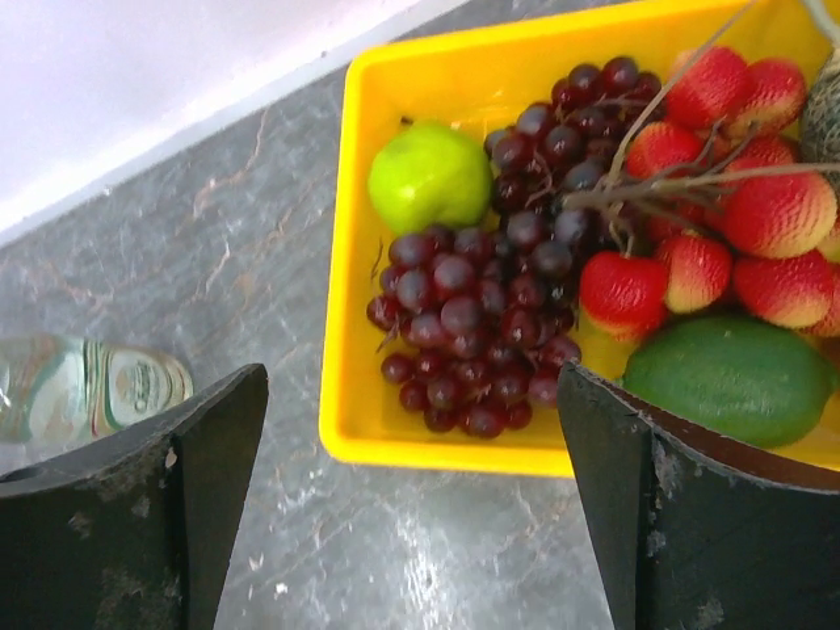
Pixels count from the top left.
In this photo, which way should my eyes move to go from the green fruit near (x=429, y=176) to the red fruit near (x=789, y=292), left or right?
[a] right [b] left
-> a
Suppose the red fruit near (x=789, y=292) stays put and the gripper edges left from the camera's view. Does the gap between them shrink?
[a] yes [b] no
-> b
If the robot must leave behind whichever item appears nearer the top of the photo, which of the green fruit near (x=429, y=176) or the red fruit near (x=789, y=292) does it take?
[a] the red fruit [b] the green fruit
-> a
